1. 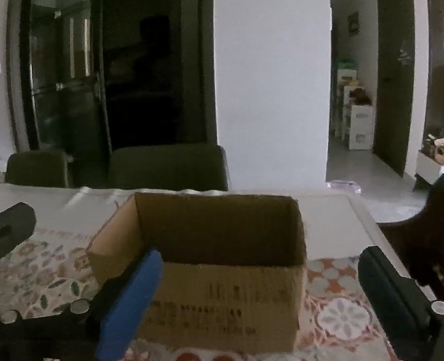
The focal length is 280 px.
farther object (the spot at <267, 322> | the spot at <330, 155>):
The spot at <330, 155>.
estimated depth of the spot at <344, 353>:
27.7 centimetres.
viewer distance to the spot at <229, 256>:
41.1 centimetres.
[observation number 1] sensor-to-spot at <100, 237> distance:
30.2 centimetres.
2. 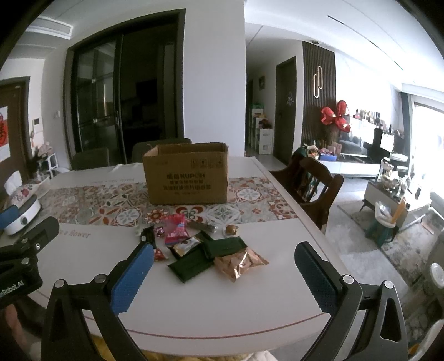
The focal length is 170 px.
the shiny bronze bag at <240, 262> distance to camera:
25.6 centimetres.
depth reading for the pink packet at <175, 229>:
35.1 centimetres.
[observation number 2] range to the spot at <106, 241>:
32.5 centimetres.
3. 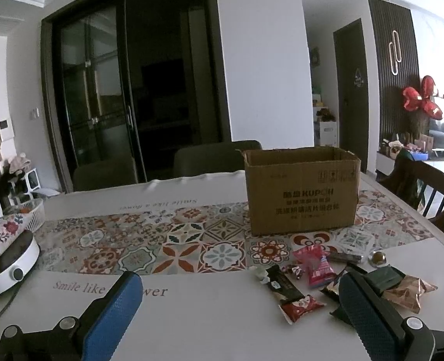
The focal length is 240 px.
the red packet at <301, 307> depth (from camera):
26.9 centimetres.
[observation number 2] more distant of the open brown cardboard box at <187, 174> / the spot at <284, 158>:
The spot at <284, 158>.
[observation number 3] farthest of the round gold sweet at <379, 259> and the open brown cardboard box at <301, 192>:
The open brown cardboard box.
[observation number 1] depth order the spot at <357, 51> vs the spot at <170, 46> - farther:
The spot at <357, 51>.
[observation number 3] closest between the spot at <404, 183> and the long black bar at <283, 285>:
The long black bar at <283, 285>.
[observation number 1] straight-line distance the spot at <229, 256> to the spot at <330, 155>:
310.0 centimetres.
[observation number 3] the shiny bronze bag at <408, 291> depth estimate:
22.2 centimetres.
